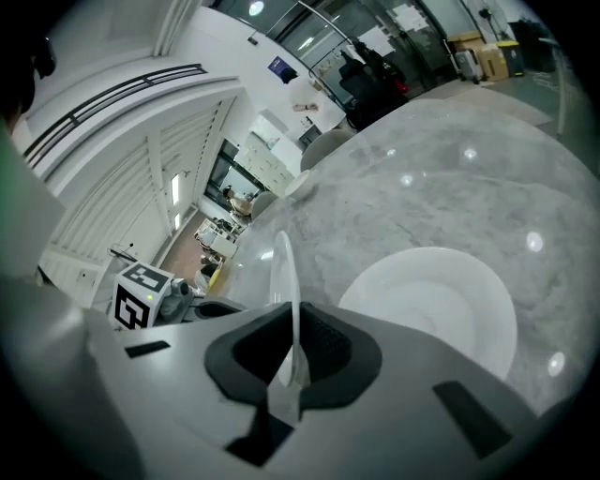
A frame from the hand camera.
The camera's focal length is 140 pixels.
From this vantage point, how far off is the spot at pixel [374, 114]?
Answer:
approx. 1.28 metres
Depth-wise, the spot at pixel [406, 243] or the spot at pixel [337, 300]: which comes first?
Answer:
the spot at pixel [406, 243]
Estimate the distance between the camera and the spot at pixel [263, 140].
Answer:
approx. 2.65 metres
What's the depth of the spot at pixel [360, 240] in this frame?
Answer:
approx. 0.19 metres
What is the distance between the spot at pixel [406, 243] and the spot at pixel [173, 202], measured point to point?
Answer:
approx. 4.71 metres
